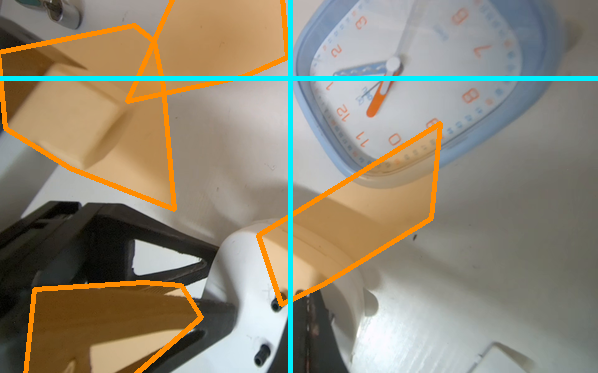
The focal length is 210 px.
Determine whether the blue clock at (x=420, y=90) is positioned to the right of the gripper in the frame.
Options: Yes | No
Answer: Yes
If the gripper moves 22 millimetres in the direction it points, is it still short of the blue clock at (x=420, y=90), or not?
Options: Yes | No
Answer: Yes
